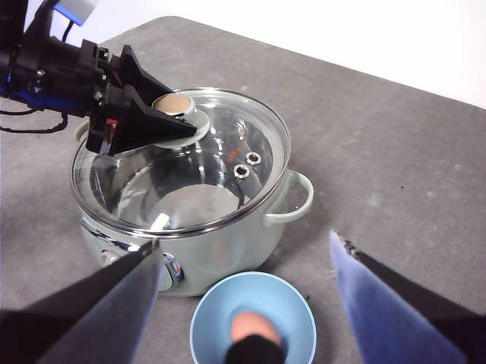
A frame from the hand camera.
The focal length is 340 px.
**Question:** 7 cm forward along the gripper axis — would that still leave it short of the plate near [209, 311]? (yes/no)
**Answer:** yes

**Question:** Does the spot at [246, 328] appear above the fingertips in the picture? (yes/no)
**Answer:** no

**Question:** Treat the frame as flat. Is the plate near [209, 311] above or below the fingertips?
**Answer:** below

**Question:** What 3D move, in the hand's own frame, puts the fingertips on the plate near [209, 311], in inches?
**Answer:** left: 1.6 in, down: 7.1 in and forward: 6.5 in

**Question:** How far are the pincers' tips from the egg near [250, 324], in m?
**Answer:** 0.246 m

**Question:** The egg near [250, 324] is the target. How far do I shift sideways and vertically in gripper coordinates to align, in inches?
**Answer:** right: 0.1 in and down: 7.5 in

